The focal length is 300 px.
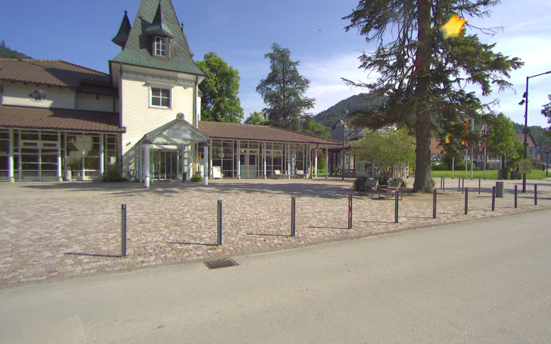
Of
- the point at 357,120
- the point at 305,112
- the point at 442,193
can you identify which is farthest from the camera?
the point at 305,112

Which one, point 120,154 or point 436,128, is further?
point 120,154

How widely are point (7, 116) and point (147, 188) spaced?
1230 cm

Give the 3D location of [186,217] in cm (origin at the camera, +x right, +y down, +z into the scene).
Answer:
(-246, 123, 845)

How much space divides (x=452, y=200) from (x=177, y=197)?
11749mm

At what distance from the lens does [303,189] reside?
15.6 metres

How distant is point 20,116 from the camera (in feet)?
65.5

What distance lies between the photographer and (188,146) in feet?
78.2

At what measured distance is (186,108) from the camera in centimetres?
2369

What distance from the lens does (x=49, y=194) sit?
12.3 metres

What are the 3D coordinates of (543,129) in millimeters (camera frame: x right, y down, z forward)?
(18136, -2737, 19951)

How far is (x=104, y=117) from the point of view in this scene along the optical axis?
75.5ft

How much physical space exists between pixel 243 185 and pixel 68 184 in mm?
9269

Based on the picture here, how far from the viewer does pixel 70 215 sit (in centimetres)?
850

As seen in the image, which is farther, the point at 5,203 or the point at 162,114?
the point at 162,114

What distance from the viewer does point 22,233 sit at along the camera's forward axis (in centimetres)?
660

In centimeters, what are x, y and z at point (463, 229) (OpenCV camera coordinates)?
(480, 140, 759)

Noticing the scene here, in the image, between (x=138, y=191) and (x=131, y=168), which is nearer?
(x=138, y=191)

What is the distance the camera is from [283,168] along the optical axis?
94.3ft

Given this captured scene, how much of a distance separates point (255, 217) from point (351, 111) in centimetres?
1171

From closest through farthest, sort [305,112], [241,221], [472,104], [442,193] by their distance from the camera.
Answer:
[241,221] < [472,104] < [442,193] < [305,112]

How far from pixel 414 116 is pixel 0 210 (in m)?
17.6

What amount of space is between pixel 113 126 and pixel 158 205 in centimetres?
1349
